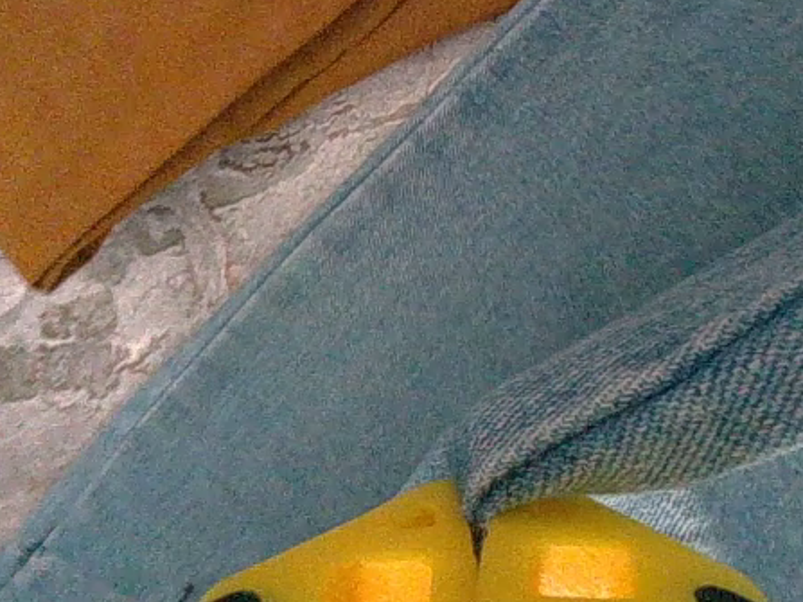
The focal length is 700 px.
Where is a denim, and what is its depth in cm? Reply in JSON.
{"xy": [730, 76], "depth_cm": 18.5}
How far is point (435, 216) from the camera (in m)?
0.225
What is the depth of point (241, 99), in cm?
22.2
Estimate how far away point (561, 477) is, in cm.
8.7
